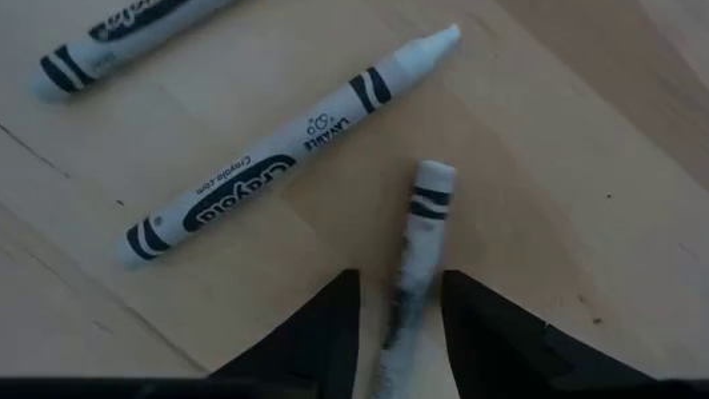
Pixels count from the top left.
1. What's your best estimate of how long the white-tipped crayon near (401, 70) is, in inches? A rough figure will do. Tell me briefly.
3 inches.
